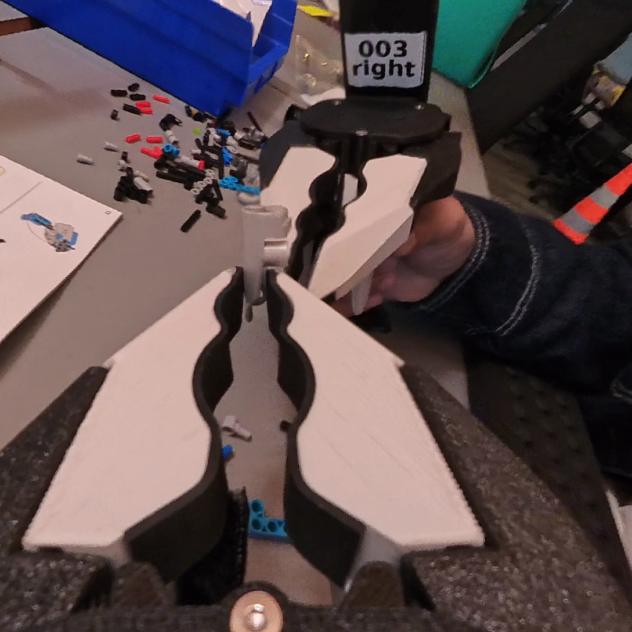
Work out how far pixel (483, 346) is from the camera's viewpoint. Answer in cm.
Approximately 39.7 cm.
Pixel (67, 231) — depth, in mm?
Approximately 281 mm.
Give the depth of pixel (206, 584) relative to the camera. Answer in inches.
Approximately 7.5 in.
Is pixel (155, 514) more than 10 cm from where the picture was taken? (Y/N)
N.
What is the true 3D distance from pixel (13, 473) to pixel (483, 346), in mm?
Approximately 375 mm.
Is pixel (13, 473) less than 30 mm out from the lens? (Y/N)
N.
